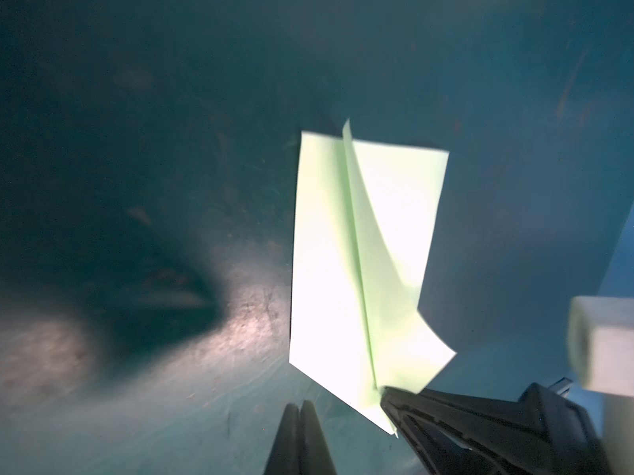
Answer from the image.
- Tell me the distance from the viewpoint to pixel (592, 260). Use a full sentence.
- From where the picture was taken, pixel (592, 260) is about 38.9 cm away.
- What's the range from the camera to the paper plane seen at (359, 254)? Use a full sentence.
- In this image, the depth of the paper plane seen at (359, 254) is roughly 14.7 cm.
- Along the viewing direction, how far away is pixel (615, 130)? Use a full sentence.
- Looking through the camera, pixel (615, 130) is about 30.9 cm away.
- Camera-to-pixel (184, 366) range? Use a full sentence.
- Looking through the camera, pixel (184, 366) is about 10.9 cm away.
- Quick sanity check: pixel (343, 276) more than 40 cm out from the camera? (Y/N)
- N.
